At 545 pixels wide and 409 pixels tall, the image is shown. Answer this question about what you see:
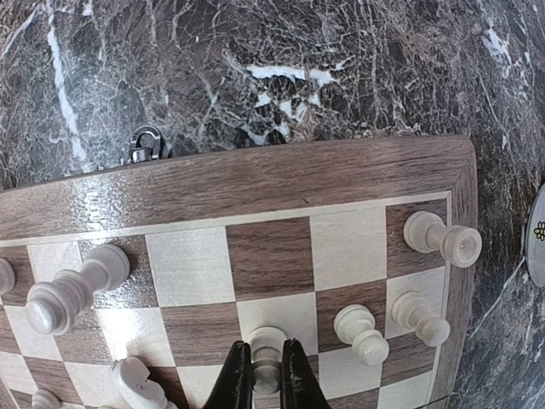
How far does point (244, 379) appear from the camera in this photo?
68mm

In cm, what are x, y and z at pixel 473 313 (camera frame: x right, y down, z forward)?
(13.4, 6.9, 14.5)

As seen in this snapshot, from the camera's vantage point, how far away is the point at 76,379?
10.7 centimetres

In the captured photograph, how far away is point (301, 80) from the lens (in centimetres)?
12.3

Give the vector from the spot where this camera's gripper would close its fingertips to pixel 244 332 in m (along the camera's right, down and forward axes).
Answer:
(-0.008, -0.001, 0.015)

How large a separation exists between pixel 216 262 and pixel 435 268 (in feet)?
0.304

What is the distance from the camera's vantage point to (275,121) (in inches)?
4.90

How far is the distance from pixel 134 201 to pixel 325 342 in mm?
94

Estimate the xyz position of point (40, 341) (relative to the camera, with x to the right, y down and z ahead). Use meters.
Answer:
(-0.110, 0.067, 0.104)

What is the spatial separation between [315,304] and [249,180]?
0.178ft

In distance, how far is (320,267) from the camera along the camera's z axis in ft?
0.352

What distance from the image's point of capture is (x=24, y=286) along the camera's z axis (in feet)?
0.330

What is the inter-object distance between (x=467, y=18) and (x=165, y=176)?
0.192 metres

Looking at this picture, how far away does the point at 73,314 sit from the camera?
6.2 centimetres

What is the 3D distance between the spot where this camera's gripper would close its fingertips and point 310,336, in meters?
0.025

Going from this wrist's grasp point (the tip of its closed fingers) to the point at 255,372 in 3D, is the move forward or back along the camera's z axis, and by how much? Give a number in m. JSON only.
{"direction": "back", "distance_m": 0.019}

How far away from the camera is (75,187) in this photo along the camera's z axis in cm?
9.8

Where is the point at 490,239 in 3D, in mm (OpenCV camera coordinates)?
(137, 20, 139)

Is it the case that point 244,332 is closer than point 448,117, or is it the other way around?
point 244,332

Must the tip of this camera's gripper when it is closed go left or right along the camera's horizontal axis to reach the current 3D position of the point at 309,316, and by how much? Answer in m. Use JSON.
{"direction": "right", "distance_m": 0.017}

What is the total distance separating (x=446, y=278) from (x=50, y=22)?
0.790 feet

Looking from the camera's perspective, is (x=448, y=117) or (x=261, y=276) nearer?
(x=261, y=276)

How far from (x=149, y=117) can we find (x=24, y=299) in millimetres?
107

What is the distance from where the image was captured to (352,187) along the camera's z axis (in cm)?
10.5
